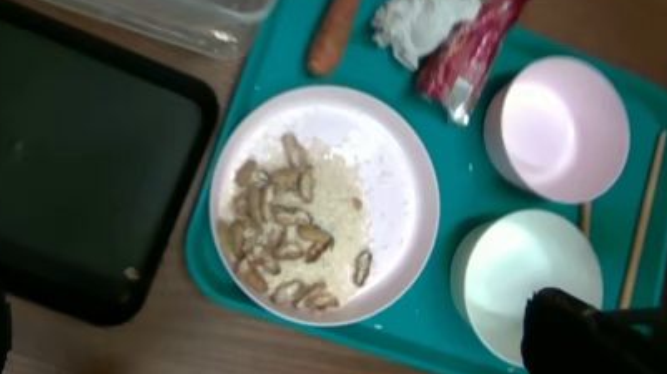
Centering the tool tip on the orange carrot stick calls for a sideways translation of 5.0 cm to the right.
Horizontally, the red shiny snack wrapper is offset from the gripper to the right.
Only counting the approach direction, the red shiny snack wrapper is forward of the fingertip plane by 35.4 cm.
